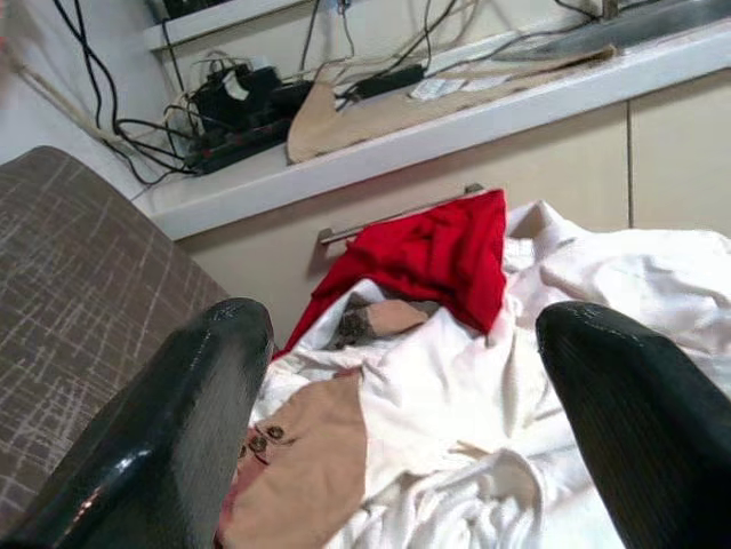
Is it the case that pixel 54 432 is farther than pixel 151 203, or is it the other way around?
pixel 151 203

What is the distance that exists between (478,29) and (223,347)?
3.325 feet

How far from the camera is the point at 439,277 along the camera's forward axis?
38.4 cm

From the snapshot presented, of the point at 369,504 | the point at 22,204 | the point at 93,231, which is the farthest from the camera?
the point at 93,231

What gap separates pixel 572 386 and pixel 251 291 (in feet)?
1.629

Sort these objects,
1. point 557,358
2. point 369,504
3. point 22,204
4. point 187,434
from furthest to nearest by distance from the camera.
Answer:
point 22,204 > point 369,504 > point 557,358 > point 187,434

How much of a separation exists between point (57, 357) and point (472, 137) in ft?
1.337

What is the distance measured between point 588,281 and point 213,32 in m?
0.831

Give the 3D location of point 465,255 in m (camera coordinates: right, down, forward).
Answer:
(0.079, -0.015, 0.380)

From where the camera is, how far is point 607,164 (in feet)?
1.745

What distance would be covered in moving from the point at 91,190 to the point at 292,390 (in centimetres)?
26.1

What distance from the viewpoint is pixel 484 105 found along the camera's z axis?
1.621 feet

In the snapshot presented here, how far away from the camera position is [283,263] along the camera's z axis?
0.539 meters

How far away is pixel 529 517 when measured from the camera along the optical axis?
0.224 metres

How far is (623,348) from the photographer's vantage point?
0.235 feet

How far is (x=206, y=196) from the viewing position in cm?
49.1

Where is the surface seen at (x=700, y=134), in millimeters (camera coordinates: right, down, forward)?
(382, -161, 530)

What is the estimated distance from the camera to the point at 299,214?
0.512 m

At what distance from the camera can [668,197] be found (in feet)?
1.853

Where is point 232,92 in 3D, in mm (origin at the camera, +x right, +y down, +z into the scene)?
(-229, -308, 782)

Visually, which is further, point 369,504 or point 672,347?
point 369,504

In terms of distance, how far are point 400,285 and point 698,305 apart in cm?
21.5

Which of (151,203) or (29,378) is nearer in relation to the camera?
(29,378)
